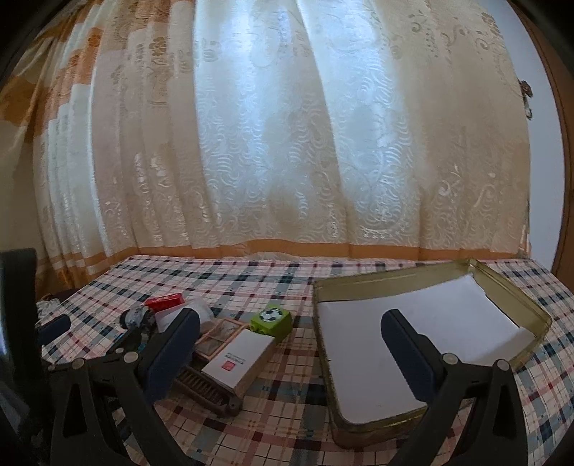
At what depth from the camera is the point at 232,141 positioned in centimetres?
39.7

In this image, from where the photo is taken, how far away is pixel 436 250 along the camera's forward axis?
384 mm

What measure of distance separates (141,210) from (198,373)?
1.637ft

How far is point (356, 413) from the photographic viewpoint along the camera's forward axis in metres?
0.140

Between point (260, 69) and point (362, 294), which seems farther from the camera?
point (260, 69)

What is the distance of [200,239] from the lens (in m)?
0.490

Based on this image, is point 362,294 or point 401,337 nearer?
point 401,337

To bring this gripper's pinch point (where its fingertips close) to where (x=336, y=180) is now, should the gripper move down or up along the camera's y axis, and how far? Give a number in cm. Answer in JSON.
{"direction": "up", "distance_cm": 15.5}

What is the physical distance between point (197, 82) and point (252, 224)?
1.122 feet

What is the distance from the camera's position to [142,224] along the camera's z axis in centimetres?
51.5

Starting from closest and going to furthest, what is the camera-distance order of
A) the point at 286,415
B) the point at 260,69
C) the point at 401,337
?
the point at 401,337
the point at 286,415
the point at 260,69

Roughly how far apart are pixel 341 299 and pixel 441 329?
14.4 centimetres

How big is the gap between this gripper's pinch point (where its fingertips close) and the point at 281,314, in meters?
0.130

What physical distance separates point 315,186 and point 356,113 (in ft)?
0.512

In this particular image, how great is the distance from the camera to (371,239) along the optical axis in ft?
1.361

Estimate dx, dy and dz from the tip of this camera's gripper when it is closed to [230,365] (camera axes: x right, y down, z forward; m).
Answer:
(-0.058, 0.078, 0.056)

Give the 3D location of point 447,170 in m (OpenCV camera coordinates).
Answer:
(0.297, -0.143, 0.316)

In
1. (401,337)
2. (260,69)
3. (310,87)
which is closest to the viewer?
(401,337)

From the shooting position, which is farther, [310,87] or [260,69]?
[260,69]

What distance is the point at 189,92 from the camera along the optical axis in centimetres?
34.2

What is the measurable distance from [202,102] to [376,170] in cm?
36.2

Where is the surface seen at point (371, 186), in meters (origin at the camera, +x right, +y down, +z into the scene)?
(0.148, -0.109, 0.368)

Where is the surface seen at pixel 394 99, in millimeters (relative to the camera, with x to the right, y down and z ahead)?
(178, -251, 282)

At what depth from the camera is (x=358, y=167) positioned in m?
0.362

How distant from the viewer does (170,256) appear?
1.757 feet

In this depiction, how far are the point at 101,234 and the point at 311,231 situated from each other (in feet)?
2.148

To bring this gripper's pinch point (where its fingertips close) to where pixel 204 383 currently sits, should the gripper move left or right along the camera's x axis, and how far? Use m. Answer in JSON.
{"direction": "left", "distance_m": 0.081}
